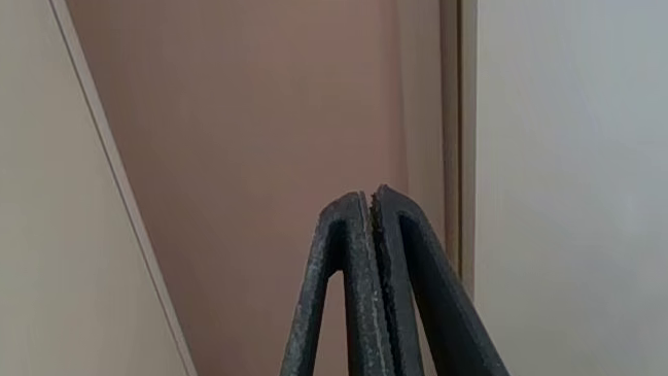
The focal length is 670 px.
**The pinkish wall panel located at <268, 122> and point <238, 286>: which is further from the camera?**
point <238, 286>

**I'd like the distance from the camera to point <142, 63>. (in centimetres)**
59.1 centimetres

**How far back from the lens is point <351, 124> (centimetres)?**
62.9 centimetres

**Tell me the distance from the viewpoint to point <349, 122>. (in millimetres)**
628 millimetres

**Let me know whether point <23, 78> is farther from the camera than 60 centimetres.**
no

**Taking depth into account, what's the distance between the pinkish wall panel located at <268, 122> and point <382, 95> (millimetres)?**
107 millimetres

